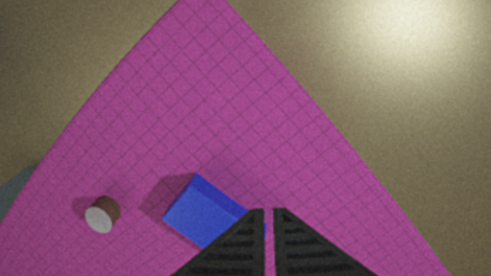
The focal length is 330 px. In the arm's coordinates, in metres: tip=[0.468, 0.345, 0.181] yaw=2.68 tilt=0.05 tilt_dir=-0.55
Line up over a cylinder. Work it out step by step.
Cylinder: pixel (104, 214)
Spot straight below the gripper: (274, 109)
Error right in the image ≈ -0.144 m
Error up in the image ≈ -0.082 m
Image right, in the arm's axes = (cos(yaw), sin(yaw)) = (cos(2.68), sin(2.68)) = (-0.895, 0.445)
Image up, in the arm's axes = (-sin(yaw), cos(yaw)) = (-0.445, -0.895)
Move = error right · image right + error up · image up = -0.144 · (-0.895, 0.445) + (-0.082) · (-0.445, -0.895) = (0.165, 0.009) m
Goal = tip + move = (0.468, 0.345) + (0.165, 0.009) = (0.633, 0.354) m
Distance to move = √(0.165² + 0.009²) = 0.165 m
Lined up before the move (within 0.02 m)? 0.165 ≥ 0.02, so no
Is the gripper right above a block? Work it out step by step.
Block: pixel (203, 211)
Spot straight below the gripper: (274, 109)
Error right in the image ≈ -0.055 m
Error up in the image ≈ -0.072 m
Image right, in the arm's axes = (cos(yaw), sin(yaw)) = (cos(2.68), sin(2.68)) = (-0.895, 0.445)
Image up, in the arm's axes = (-sin(yaw), cos(yaw)) = (-0.445, -0.895)
Move = error right · image right + error up · image up = -0.055 · (-0.895, 0.445) + (-0.072) · (-0.445, -0.895) = (0.081, 0.040) m
Goal = tip + move = (0.468, 0.345) + (0.081, 0.040) = (0.549, 0.385) m
Distance to move = √(0.081² + 0.040²) = 0.090 m
Lined up (within 0.02 m)? 0.090 ≥ 0.02, so no
